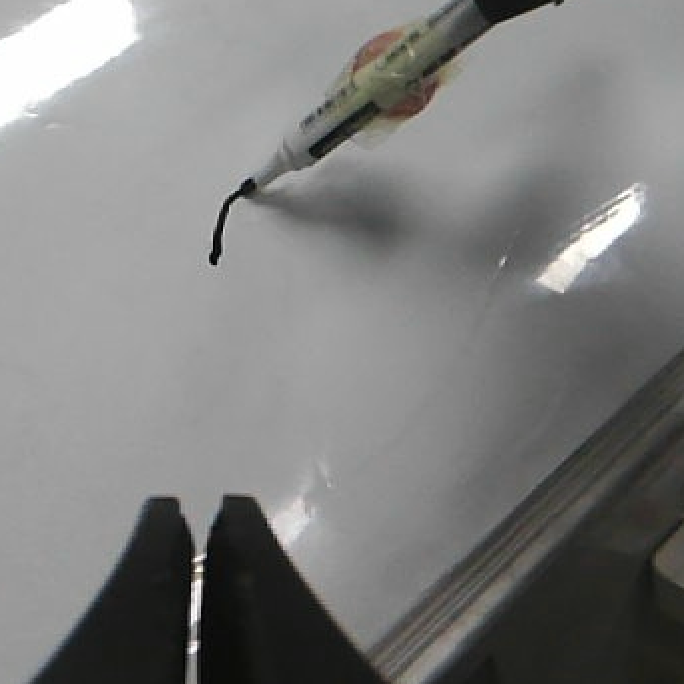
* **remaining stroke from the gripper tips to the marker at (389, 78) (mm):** 206
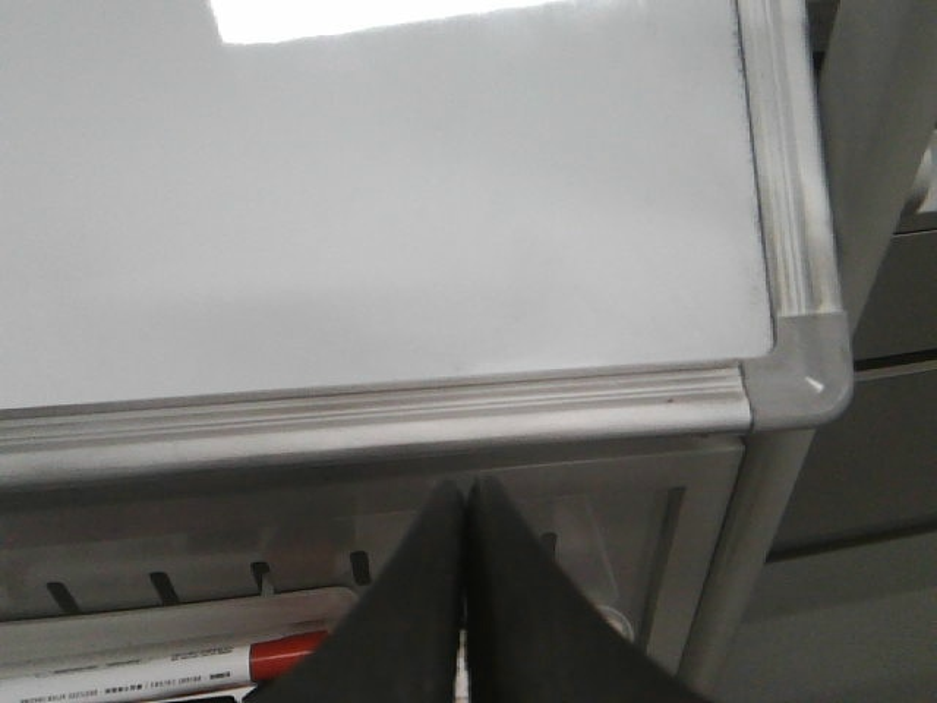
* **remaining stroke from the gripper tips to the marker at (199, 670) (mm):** 130
